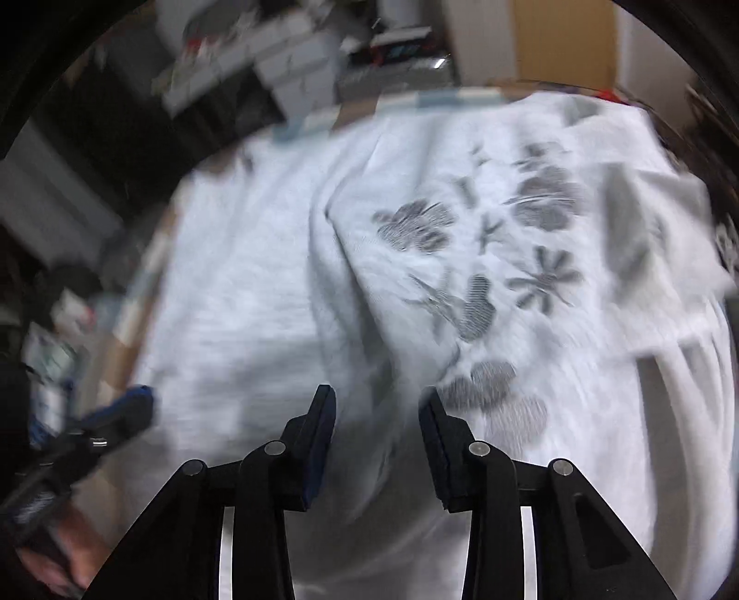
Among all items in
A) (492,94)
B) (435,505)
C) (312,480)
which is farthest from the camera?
(492,94)

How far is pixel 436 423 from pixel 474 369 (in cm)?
3.9

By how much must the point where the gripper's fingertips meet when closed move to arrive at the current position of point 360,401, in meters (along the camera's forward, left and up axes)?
(0.007, 0.010, -0.004)

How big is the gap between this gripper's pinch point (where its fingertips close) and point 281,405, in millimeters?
65

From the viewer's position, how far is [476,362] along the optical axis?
122 mm

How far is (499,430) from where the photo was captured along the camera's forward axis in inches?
4.08

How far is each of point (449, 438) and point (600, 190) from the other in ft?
0.590

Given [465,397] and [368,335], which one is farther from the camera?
[368,335]

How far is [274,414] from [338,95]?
3.770 ft

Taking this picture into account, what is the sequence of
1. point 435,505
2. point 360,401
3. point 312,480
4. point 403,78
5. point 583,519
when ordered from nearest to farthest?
point 583,519 < point 312,480 < point 435,505 < point 360,401 < point 403,78

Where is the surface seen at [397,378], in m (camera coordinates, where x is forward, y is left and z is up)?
(0.129, -0.009, -0.027)

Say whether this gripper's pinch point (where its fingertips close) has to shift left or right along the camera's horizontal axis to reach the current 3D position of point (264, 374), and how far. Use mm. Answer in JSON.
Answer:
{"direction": "left", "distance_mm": 71}

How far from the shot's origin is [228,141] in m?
1.290

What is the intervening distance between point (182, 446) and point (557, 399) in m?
0.237

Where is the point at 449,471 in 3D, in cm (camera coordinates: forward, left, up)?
(7.3, -2.1, -4.4)

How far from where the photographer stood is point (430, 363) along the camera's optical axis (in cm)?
12.8

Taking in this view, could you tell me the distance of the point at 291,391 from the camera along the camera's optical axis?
0.512 ft

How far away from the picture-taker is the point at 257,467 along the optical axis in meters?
0.067

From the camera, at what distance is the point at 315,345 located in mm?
163

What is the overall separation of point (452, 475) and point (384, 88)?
1.140 m

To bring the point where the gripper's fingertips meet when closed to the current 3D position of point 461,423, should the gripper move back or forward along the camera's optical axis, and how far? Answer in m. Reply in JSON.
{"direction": "back", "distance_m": 0.038}

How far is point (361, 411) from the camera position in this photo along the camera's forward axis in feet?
0.435

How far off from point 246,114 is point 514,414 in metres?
1.687

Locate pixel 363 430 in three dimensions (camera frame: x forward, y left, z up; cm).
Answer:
(12.7, 0.7, -5.2)

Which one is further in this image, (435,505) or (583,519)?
(435,505)

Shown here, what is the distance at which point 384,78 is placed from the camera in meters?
0.747

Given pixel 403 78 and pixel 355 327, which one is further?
pixel 403 78
